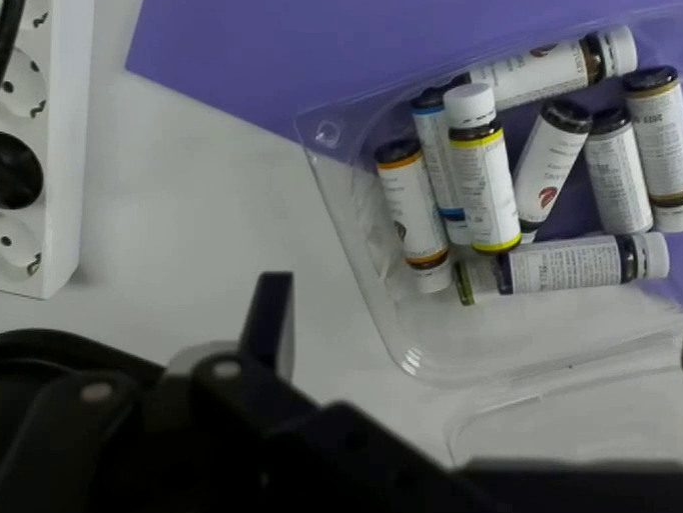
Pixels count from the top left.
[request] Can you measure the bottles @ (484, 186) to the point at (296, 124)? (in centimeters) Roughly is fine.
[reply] About 10 cm.
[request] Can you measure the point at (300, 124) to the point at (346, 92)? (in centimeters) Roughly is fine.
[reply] About 3 cm.
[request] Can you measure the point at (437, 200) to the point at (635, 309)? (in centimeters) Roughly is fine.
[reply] About 13 cm.
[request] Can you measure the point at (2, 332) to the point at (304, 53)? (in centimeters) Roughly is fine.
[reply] About 25 cm.
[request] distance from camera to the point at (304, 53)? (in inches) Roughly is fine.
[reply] It's about 14 in away.
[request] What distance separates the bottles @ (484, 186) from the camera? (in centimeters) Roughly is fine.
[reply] Roughly 32 cm.
